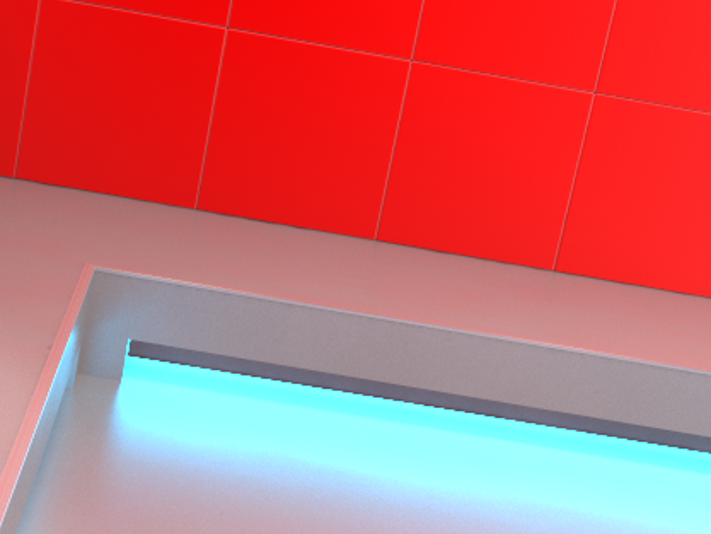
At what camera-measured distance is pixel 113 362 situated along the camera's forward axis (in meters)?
3.36

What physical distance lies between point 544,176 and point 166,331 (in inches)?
50.9

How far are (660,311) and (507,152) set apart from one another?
1.92 ft

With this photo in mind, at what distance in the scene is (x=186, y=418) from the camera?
10.6 ft

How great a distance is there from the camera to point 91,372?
133 inches

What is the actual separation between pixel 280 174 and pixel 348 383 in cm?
73

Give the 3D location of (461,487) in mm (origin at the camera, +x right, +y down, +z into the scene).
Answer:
(217, 456, 3161)

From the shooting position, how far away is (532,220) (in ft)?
13.7

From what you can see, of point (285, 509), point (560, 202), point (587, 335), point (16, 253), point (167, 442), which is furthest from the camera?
point (560, 202)

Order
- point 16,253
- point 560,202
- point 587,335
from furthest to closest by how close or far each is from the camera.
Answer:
point 560,202 → point 587,335 → point 16,253

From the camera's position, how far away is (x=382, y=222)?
13.6ft

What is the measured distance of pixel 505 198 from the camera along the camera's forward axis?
417cm

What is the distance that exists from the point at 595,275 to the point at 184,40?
1.30m

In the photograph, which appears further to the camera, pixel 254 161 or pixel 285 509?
pixel 254 161

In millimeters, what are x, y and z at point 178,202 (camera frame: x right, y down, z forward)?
(-484, -177, 4097)

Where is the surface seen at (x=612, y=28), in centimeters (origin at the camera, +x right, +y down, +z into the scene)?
(68, -63, 408)

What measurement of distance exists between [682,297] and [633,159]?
0.40 m

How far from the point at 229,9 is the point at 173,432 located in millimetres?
1340

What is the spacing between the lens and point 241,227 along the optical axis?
4.00 metres

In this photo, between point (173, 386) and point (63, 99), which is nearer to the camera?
point (173, 386)

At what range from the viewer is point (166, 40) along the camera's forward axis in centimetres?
399

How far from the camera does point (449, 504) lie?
3.05 metres
